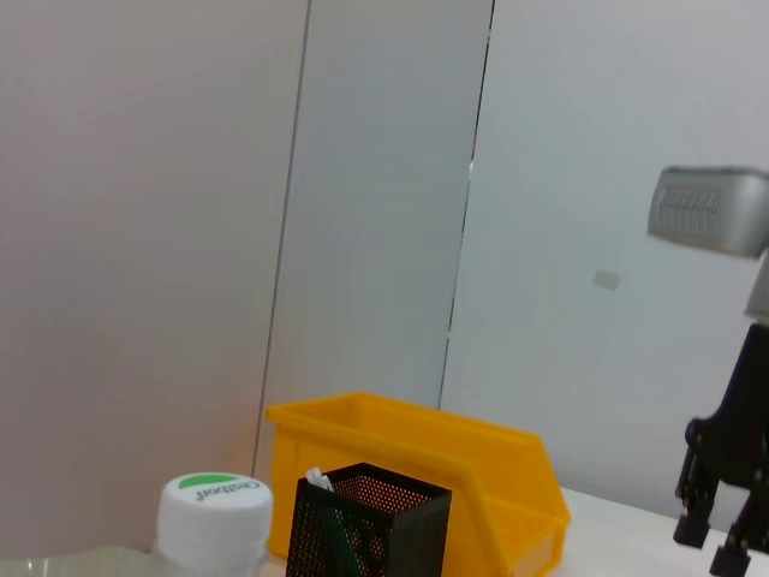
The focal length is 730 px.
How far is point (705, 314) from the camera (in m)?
0.893
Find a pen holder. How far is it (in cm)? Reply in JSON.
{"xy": [380, 525], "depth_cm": 41.3}
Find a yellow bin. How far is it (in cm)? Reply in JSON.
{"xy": [508, 522], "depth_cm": 60.9}
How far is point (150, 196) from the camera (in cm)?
52.7
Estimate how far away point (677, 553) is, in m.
0.726
